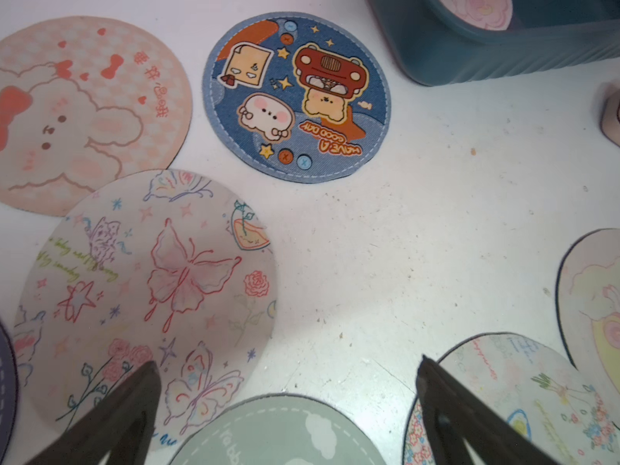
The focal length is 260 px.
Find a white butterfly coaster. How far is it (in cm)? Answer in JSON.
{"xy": [153, 275], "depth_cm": 19.3}
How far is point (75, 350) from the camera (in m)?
0.174
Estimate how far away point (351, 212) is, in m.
0.227
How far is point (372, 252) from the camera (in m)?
0.220
